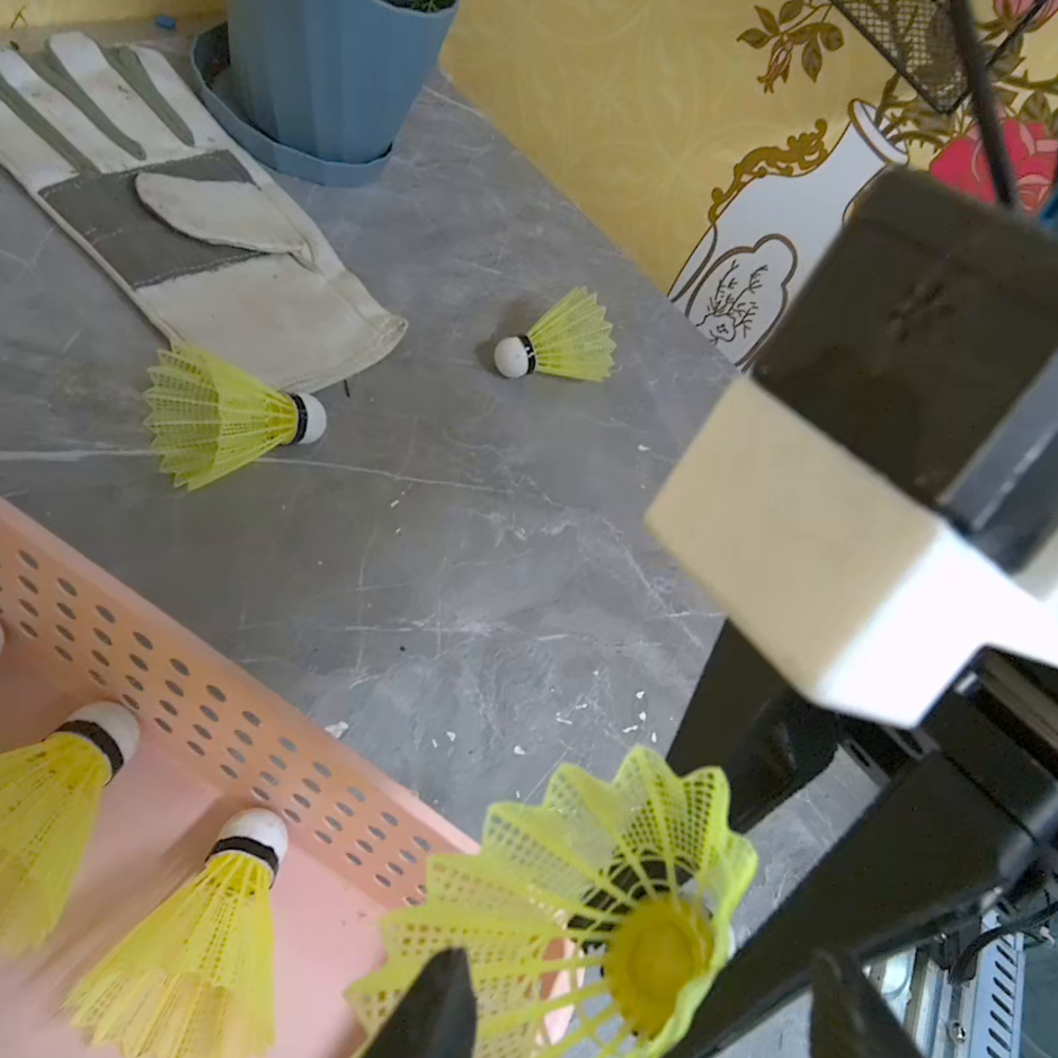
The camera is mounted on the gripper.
The glove — real length? Answer: Roughly 25.0 centimetres.
Checking: how far is the glove @ 94,123 from the shuttlecock @ 177,996? Answer: Close to 45.0 centimetres.
What's the camera's distance to the shuttlecock @ 177,996? Answer: Close to 26.1 centimetres.
How far into the scene is the glove, counting from the camera? Answer: 44.1 centimetres from the camera.
